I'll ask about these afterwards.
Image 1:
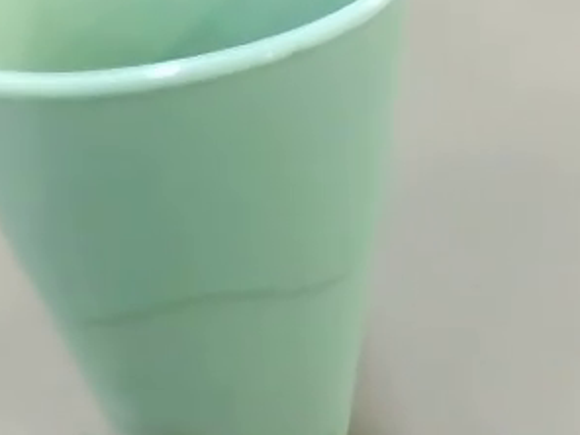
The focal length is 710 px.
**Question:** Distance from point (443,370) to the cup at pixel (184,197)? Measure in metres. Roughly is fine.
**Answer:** 0.17 meters.

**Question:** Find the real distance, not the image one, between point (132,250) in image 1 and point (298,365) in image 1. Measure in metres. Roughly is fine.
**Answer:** 0.05 meters.

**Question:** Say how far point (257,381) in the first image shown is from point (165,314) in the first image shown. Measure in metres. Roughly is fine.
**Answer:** 0.03 meters.

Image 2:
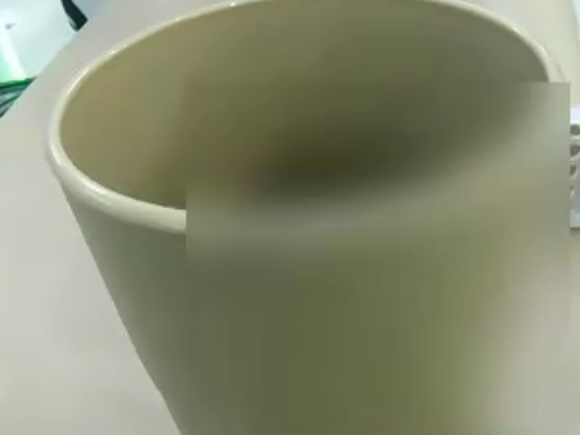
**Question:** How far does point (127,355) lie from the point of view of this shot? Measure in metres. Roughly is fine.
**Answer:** 0.29 meters.

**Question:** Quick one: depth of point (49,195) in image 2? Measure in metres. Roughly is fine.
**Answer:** 0.40 meters.

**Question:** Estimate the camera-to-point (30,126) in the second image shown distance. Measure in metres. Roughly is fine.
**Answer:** 0.47 meters.

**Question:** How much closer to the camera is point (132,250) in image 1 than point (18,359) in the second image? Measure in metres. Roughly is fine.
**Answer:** 0.18 meters.

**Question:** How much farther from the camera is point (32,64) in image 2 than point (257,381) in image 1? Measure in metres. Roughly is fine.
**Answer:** 0.69 meters.

